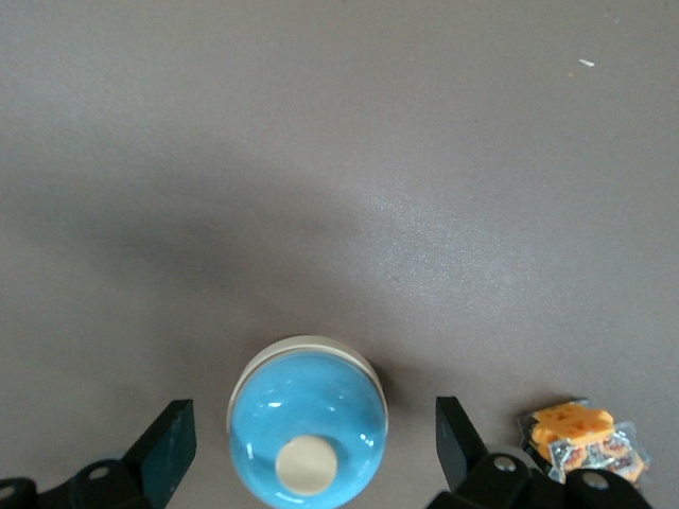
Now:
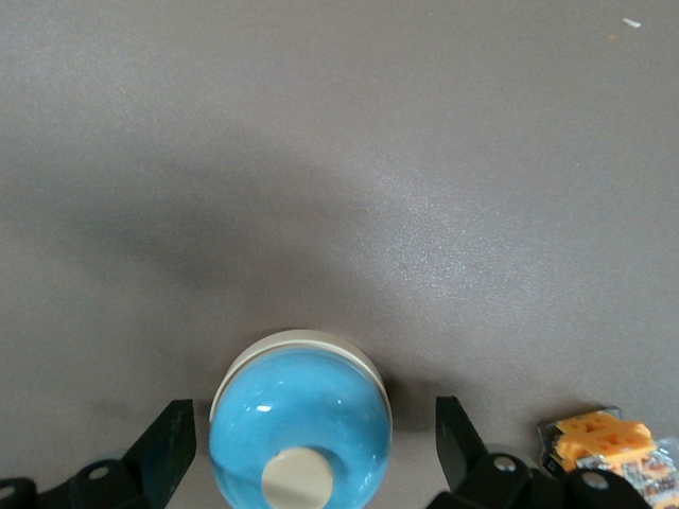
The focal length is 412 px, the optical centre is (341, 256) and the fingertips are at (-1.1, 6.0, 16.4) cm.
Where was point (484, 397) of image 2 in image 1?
[468, 391]
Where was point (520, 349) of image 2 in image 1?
[499, 348]
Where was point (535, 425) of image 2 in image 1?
[514, 416]
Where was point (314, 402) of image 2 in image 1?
[319, 398]
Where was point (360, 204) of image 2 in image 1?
[355, 224]
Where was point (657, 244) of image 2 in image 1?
[616, 253]
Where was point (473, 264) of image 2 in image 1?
[456, 274]
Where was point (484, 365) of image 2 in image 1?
[468, 363]
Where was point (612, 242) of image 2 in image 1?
[577, 252]
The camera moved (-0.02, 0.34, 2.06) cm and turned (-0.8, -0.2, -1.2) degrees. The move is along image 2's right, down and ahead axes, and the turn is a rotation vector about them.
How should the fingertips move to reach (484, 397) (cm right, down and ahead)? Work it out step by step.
Same point in image 1: (468, 391)
Lens distortion: small
Without the rotation = (468, 391) rotated by (0.8, 0.2, 1.2) degrees = (466, 387)
Disparity in x = 466 − 484 = -18 px
Pixels from centre = 466 − 341 = 125 px
Depth = (focal length × move right − pixels from centre × move ahead) / disparity = (412 × (-0.02) − 125 × 2.06) / (-18) = (-8.24 − 257.5) / (-18) = -265.74 / (-18) = 14.8 cm
Right of the camera = (x − centre x) × depth / focal length = (484 − 341) × 14.8 / 412 = 5.1 cm
Down from the camera = (y − centre y) × depth / focal length = (397 − 256) × 14.8 / 412 = 5.1 cm
From the fingertips = (right, down, depth) − fingertips = (5.1, 5.1, 14.8) − (-1.1, 6.0, 16.4) = (6.2, -0.9, -1.6) cm
Between the fingers? no
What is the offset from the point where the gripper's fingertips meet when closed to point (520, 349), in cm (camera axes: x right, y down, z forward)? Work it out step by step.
Same point in image 1: (499, 348)
Lens distortion: small
Without the rotation = (499, 348) rotated by (0.8, 0.2, 1.2) degrees = (498, 345)
Disparity in x = 498 − 520 = -22 px
Pixels from centre = 498 − 341 = 157 px
Depth = (focal length × move right − pixels from centre × move ahead) / disparity = (412 × (-0.02) − 157 × 2.06) / (-22) = (-8.24 − 323.42) / (-22) = -331.66 / (-22) = 15.1 cm
Right of the camera = (x − centre x) × depth / focal length = (520 − 341) × 15.1 / 412 = 6.6 cm
Down from the camera = (y − centre y) × depth / focal length = (349 − 256) × 15.1 / 412 = 3.4 cm
From the fingertips = (right, down, depth) − fingertips = (6.6, 3.4, 15.1) − (-1.1, 6.0, 16.4) = (7.7, -2.6, -1.3) cm
Between the fingers? no
